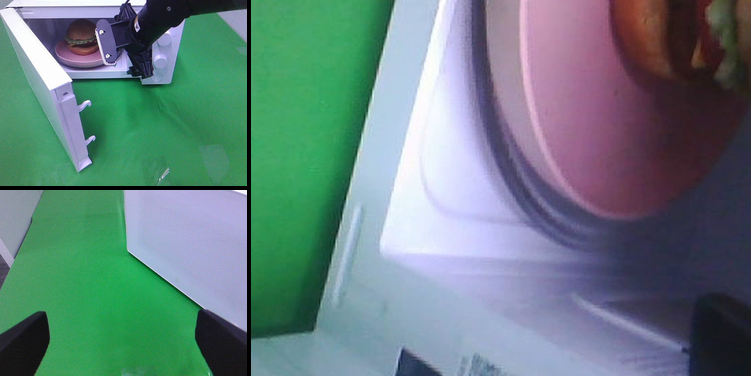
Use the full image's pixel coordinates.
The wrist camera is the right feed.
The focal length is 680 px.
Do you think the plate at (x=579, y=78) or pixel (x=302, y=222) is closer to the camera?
Pixel (x=302, y=222).
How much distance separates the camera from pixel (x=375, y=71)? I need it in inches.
10.5 in.
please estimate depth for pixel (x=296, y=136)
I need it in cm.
24.7 cm.
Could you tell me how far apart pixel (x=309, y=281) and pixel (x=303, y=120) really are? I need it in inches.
2.6 in.
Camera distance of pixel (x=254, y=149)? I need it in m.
0.235 m.
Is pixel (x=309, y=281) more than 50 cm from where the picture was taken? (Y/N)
N.
